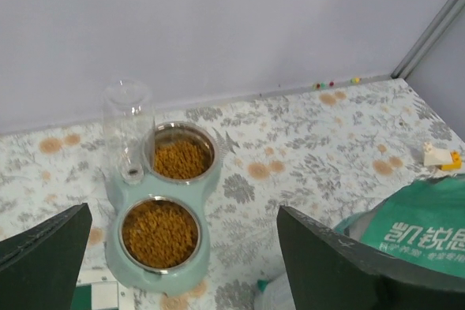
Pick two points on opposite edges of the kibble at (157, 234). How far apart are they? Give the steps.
Real span ≈ 11.2 cm
Edges: (122, 234), (197, 234)
Span in pixels = 197 - 122 = 75 px
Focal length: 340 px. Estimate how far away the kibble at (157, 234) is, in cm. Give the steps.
Depth = focal length × real span / span in pixels = 340 × 11.2 / 75 = 50.8 cm
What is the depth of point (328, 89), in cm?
81.1
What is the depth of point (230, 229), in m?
0.565
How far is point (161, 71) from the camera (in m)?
0.645
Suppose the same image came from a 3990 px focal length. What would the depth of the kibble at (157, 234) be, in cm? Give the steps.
Depth = focal length × real span / span in pixels = 3990 × 11.2 / 75 = 595.8 cm
